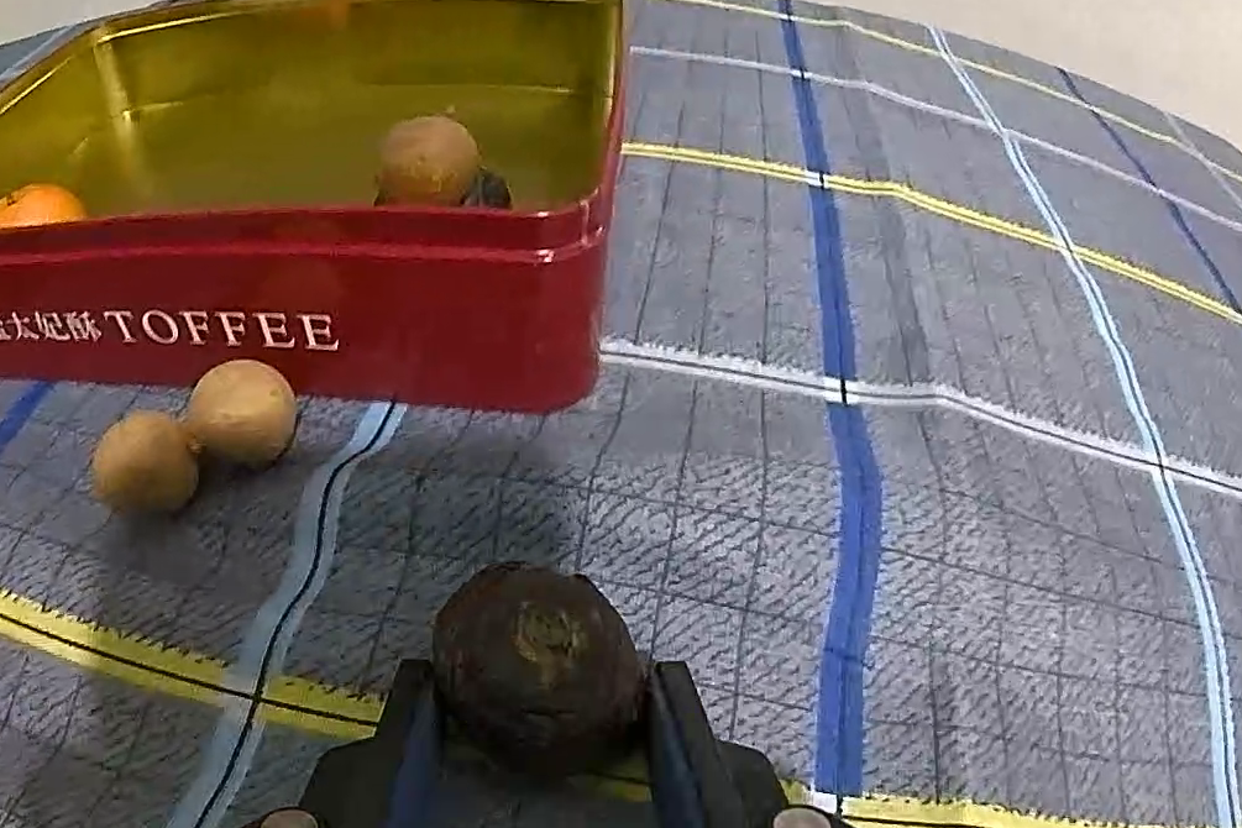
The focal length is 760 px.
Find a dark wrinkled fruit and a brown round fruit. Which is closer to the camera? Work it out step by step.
Dark wrinkled fruit: at (535, 659), depth ≈ 11.0 cm
Brown round fruit: at (145, 459), depth ≈ 13.8 cm
Compare the depths: 11.0 < 13.8
Closer to the camera: dark wrinkled fruit
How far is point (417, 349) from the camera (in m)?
0.159
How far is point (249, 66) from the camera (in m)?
0.274
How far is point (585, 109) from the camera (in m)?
0.267
